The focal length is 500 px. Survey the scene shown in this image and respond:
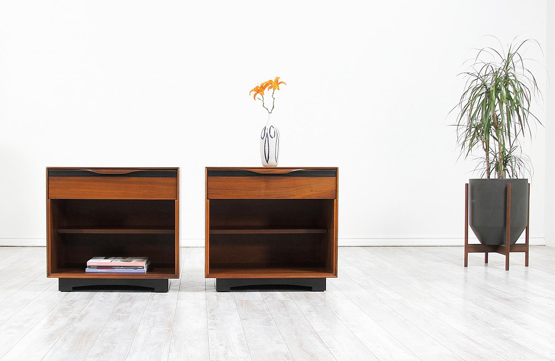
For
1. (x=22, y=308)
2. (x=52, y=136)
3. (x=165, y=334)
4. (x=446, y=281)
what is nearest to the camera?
(x=165, y=334)

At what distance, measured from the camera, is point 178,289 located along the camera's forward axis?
2.79m

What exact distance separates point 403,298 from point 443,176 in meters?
2.26

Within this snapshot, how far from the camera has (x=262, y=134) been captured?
2.78 meters

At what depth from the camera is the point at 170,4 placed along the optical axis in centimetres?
432

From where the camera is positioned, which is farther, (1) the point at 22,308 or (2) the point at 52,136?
(2) the point at 52,136

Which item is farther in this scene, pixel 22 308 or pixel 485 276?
pixel 485 276

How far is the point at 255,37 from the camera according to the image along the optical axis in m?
4.39

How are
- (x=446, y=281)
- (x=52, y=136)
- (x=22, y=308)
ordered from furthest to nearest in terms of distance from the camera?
(x=52, y=136), (x=446, y=281), (x=22, y=308)

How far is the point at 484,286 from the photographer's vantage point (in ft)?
9.39

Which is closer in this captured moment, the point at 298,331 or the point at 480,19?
the point at 298,331

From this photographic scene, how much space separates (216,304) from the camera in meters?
2.46

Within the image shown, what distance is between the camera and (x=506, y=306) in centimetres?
242

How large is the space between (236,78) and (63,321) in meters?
2.75

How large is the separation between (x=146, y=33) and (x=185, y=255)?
75.6 inches

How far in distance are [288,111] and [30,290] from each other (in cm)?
254

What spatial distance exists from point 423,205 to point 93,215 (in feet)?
9.51

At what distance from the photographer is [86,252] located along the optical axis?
2.97 meters

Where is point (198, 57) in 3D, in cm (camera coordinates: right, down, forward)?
(-68, -107, 434)

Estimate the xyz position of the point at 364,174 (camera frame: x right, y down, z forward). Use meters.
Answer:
(0.78, -0.05, 4.50)

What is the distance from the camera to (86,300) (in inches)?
99.2

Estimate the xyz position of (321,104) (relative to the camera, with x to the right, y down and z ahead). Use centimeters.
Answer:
(39, -68, 445)

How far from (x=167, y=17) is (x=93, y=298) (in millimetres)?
2673
